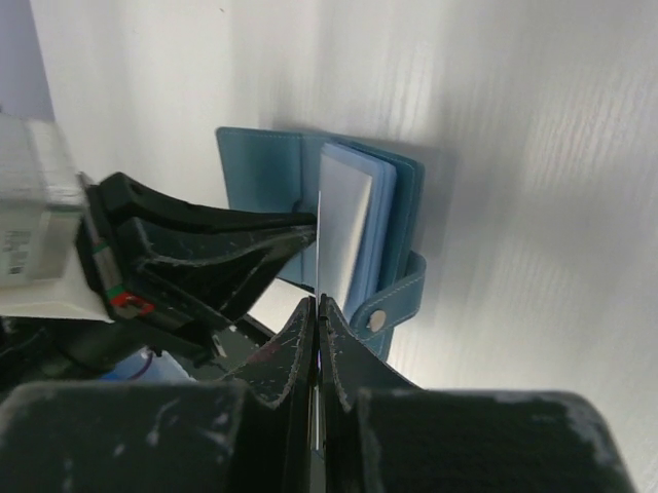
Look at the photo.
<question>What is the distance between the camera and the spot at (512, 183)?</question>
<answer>17.1cm.</answer>
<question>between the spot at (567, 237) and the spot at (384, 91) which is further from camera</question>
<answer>The spot at (384, 91).</answer>
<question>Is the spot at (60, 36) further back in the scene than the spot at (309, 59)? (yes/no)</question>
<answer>Yes.</answer>
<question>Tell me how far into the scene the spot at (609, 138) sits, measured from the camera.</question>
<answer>14.4cm.</answer>
